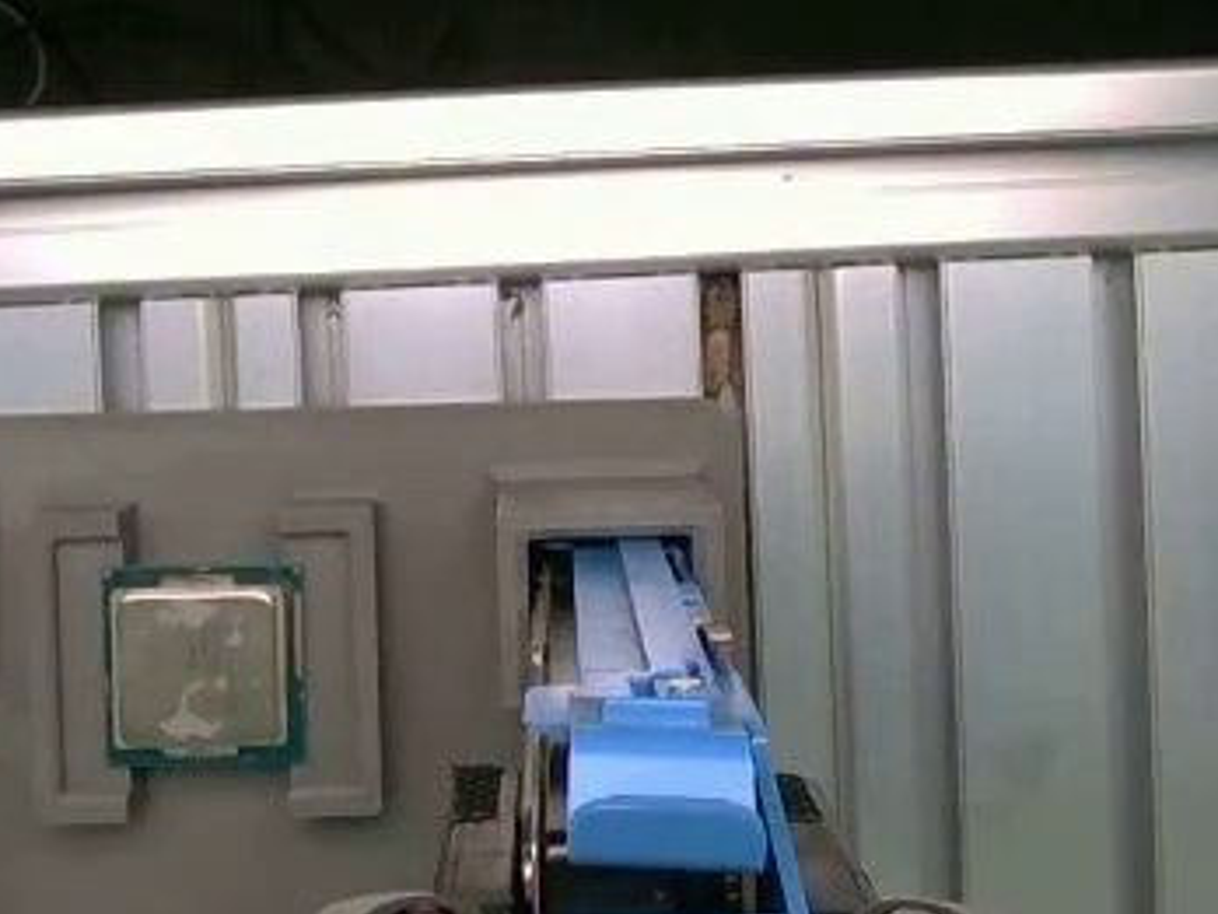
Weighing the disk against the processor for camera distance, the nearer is the disk.
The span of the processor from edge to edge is 3.6 centimetres.
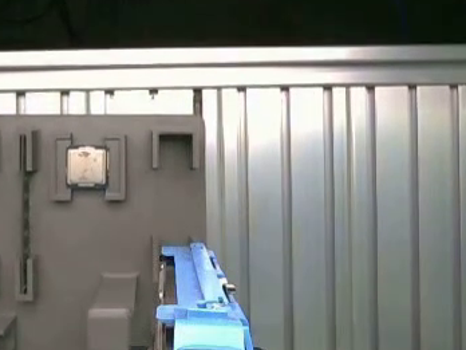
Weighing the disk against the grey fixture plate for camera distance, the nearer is the disk.
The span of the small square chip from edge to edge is 3.4 centimetres.
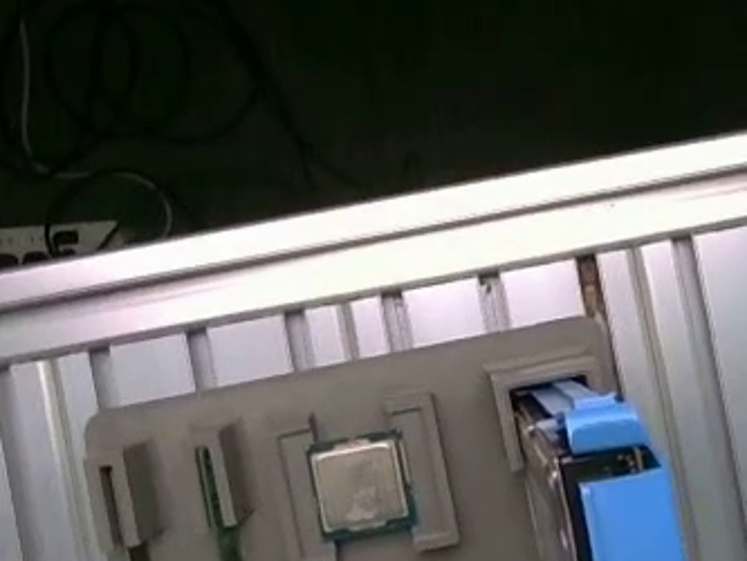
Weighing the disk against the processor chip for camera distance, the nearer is the disk.
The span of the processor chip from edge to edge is 3.4 centimetres.
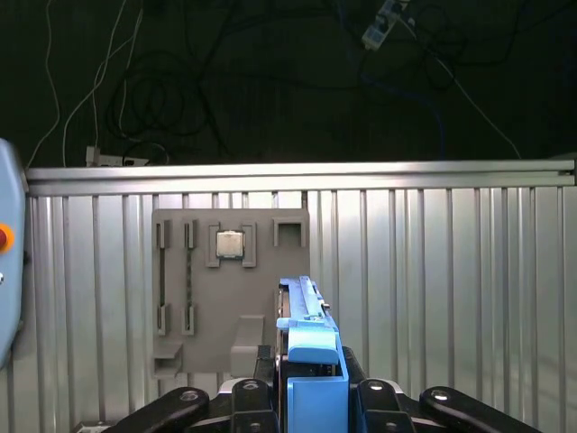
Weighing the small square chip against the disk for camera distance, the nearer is the disk.
